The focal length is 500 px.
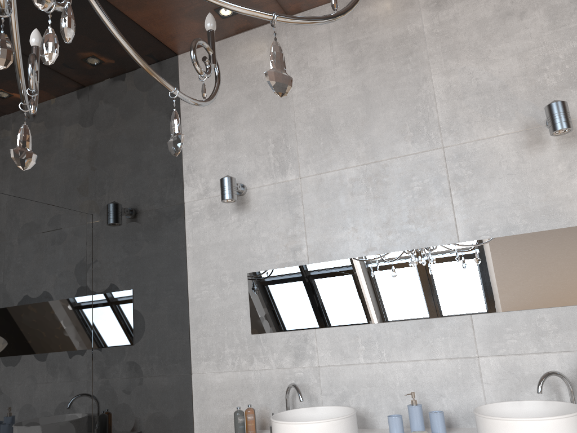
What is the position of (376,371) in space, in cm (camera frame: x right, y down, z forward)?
(48, 85, 273)

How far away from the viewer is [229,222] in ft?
10.7

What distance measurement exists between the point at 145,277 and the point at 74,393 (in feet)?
2.56

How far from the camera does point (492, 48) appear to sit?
109 inches

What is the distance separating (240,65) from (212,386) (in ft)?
6.99

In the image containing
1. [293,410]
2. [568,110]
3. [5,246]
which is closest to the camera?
[5,246]

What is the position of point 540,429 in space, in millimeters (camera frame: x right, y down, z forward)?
(998, 842, 1979)

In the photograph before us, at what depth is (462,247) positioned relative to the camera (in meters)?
2.65

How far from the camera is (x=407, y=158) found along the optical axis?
2860 mm

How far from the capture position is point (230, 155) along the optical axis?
3350 millimetres

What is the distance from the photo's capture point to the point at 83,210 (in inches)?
102

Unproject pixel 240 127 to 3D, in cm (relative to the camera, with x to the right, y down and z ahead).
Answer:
(-32, -60, 336)

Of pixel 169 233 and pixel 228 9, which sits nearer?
pixel 228 9

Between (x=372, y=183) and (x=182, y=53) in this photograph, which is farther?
(x=182, y=53)

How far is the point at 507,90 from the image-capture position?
2702mm

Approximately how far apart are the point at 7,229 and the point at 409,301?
200 centimetres

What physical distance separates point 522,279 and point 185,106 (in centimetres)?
245

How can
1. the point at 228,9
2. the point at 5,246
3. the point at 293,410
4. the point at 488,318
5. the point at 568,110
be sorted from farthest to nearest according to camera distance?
the point at 293,410 > the point at 488,318 > the point at 568,110 > the point at 5,246 > the point at 228,9

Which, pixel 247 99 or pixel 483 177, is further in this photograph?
pixel 247 99

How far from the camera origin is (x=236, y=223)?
3.24m

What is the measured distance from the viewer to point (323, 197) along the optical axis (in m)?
3.03

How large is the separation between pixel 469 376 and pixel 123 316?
184 cm

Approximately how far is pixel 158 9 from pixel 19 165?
2.24 m
